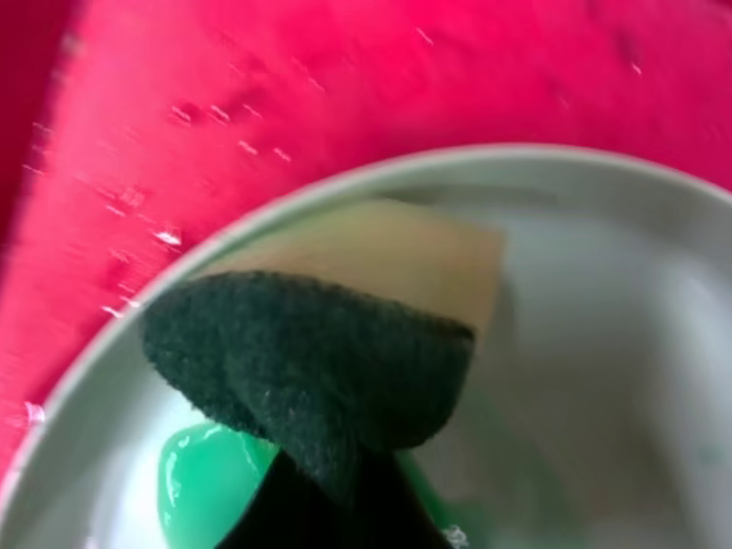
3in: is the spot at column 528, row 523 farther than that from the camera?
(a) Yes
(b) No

(a)

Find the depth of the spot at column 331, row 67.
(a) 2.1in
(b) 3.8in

(b)

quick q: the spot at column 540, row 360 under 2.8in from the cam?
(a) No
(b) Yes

(a)

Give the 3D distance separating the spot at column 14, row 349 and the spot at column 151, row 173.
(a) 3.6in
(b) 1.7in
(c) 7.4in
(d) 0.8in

(b)

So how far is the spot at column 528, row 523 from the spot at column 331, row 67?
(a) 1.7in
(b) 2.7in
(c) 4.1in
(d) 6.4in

(c)

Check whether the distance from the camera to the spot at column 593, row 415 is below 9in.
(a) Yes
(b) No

(a)

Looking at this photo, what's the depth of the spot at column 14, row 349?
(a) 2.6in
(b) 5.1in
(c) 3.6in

(c)

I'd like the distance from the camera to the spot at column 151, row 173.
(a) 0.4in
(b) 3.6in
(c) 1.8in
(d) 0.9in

(b)

